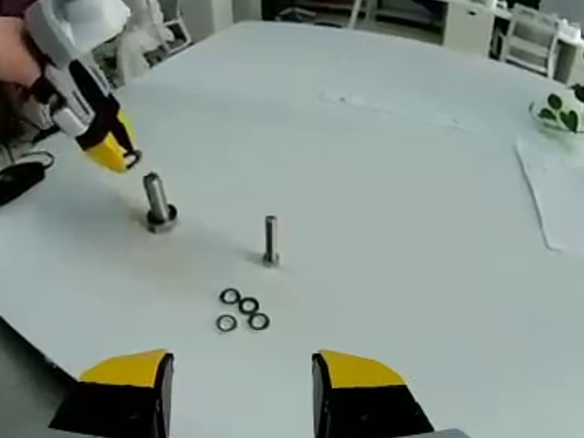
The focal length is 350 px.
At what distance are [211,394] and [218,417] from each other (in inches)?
0.83

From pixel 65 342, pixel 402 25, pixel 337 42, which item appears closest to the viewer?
pixel 65 342

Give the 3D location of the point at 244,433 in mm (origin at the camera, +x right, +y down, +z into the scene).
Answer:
(-29, 164, 229)

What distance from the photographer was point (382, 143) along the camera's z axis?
0.521 metres

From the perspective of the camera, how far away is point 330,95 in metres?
0.643

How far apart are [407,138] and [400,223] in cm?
20.0

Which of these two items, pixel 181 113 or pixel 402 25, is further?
pixel 402 25

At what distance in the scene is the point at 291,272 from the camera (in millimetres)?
344

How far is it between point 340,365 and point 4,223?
1.635 feet

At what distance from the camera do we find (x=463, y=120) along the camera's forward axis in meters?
0.599

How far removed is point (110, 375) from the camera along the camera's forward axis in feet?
0.271

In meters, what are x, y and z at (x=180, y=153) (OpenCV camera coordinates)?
(-0.164, -0.097, 0.493)

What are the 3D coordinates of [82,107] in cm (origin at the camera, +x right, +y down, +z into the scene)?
(-18.5, -10.1, 26.1)

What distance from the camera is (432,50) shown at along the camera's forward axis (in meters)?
0.934

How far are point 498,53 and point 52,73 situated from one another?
320.6cm

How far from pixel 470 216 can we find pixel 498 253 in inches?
2.50

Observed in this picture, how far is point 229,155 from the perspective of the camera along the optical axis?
0.488 m

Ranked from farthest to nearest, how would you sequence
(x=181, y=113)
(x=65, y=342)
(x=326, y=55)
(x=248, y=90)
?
(x=326, y=55), (x=248, y=90), (x=181, y=113), (x=65, y=342)

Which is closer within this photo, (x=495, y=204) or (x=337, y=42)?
(x=495, y=204)

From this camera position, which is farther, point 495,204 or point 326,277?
point 495,204

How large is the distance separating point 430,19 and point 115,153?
5.213 meters

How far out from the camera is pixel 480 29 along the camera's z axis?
224.5 cm

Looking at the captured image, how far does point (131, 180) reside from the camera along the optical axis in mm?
445
